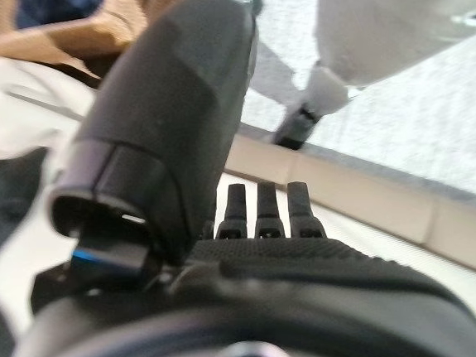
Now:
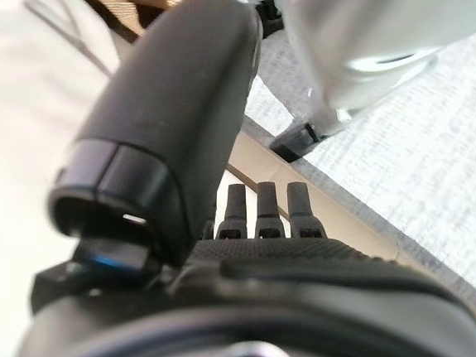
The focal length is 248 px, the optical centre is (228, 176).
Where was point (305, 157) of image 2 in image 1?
[307, 141]
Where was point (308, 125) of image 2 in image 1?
[303, 110]
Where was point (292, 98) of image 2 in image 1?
[277, 90]
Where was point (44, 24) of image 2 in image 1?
[28, 103]
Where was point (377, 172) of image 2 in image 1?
[383, 132]
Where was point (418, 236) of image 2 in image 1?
[446, 179]
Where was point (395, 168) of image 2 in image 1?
[399, 122]
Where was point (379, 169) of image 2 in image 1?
[385, 128]
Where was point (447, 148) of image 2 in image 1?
[442, 86]
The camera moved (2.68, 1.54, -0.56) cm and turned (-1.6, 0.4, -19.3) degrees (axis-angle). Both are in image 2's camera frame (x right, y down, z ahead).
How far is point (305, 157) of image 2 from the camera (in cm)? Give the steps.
Same point in image 1: (307, 141)
Lens distortion: small
With the camera's turn undone = (307, 141) rotated by (1.6, -0.4, 19.3) degrees = (314, 162)
Parallax in x = 314 − 305 = 9 px, too small to triangulate
Depth by eye ≈ 67.4 cm
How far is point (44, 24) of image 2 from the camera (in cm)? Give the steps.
Same point in image 1: (28, 103)
Lens distortion: small
With the camera's turn undone = (28, 103) rotated by (1.6, -0.4, 19.3) degrees = (60, 31)
Parallax in x = 60 − 44 = 16 px
Pixels from centre = 60 − 228 = -168 px
Depth = (focal length × move right − pixels from centre × move ahead) / parallax = (248 × 2.68 − (-168) × (-0.56)) / 16 = (664.64 − 94.08) / 16 = 570.56 / 16 = 35.7 cm
